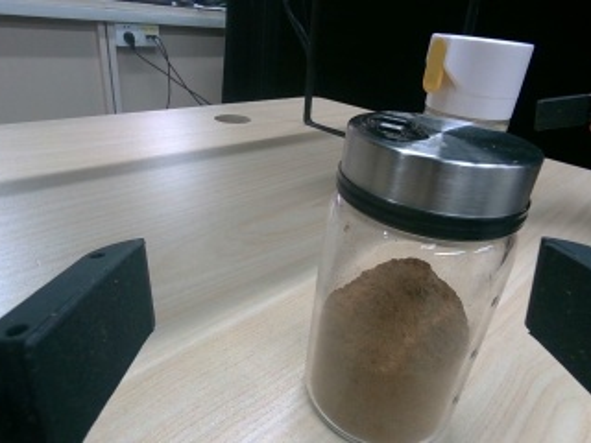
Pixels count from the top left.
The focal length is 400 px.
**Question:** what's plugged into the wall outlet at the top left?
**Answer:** a black plug with a cord

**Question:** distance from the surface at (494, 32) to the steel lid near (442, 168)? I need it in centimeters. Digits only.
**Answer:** 103.8

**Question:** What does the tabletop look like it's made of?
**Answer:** It looks like light wood or a wood-effect laminate.

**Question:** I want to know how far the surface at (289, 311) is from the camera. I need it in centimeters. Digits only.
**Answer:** 21.6

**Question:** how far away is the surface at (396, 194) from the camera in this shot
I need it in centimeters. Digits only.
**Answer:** 11.0

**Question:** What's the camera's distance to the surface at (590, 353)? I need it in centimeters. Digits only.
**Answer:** 7.9

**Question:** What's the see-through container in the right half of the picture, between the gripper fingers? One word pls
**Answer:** Jar

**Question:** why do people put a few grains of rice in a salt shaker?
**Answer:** to absorb moisture and stop clumping

